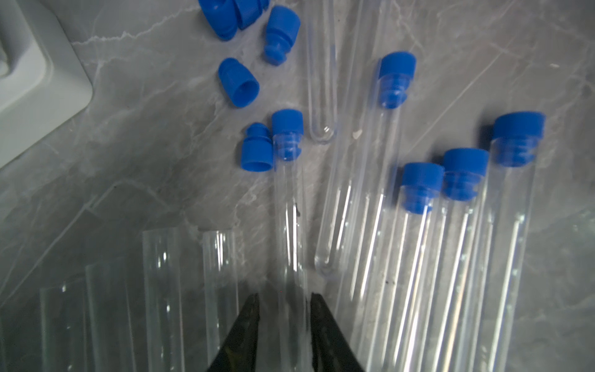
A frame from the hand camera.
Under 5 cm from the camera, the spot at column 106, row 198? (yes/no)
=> No
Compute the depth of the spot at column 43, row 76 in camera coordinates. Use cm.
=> About 9.8 cm from the camera.
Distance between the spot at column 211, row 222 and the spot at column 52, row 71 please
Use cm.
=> Approximately 10.2 cm.
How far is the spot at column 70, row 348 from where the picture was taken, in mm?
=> Close to 110 mm.
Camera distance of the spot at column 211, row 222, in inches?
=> Depth: 4.3 in.
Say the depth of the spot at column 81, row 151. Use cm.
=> I'd say 11.8 cm.
